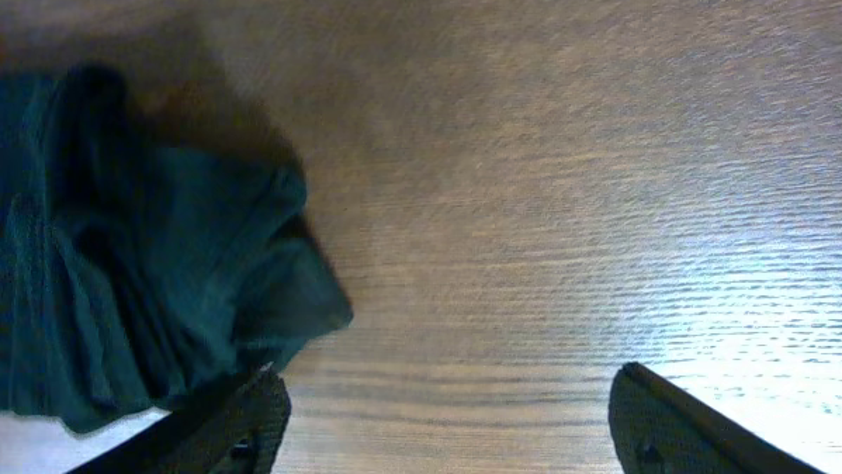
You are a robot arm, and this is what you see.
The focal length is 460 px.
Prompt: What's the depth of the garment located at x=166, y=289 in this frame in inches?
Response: Roughly 6.4 inches.

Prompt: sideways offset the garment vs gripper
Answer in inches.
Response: 4.0 inches left.

